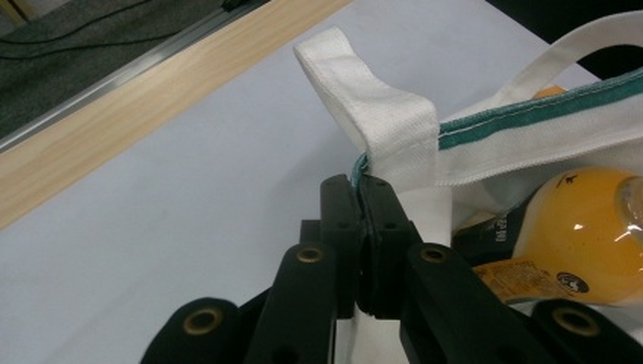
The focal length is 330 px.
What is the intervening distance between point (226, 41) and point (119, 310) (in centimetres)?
25.8

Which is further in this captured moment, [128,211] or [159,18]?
[159,18]

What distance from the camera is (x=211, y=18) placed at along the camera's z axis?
45.65 inches

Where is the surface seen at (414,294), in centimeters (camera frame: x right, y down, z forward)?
(1.9, 2.3, 6.7)

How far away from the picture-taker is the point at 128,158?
0.252 meters

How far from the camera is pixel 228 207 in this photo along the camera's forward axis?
0.806ft

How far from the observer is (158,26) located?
1.145 metres

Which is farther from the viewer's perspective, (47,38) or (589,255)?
(47,38)

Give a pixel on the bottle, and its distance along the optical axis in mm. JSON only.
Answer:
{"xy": [583, 228], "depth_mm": 129}

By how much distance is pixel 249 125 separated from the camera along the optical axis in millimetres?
276

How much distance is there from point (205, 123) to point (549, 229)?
0.244 metres

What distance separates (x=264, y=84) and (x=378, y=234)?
0.249m

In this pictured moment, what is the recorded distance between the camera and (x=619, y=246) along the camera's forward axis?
4.80 inches

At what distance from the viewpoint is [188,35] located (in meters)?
1.114

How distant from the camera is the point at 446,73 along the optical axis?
32.6 centimetres

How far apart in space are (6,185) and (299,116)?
233mm

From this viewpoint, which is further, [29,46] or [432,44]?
[29,46]

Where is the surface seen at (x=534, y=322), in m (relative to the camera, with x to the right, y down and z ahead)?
(0.037, 0.025, 0.057)

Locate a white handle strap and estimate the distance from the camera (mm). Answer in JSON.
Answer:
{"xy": [364, 106], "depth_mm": 116}
